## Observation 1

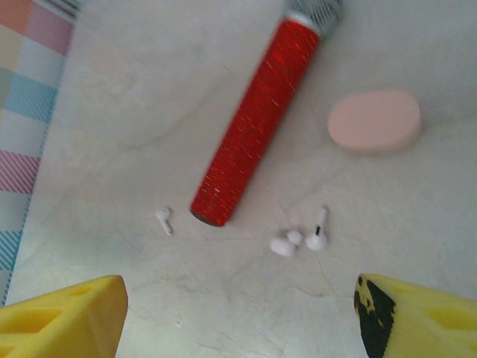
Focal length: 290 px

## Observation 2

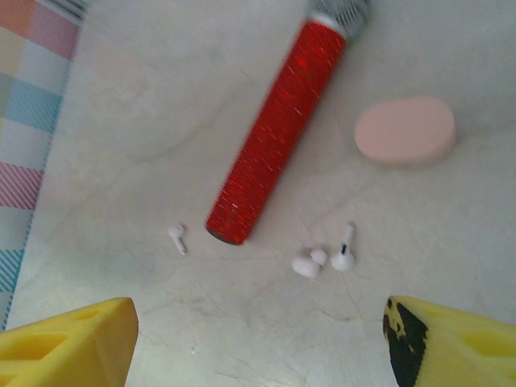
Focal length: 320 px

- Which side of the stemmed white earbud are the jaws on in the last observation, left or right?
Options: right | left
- left
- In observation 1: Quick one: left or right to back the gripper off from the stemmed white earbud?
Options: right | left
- left
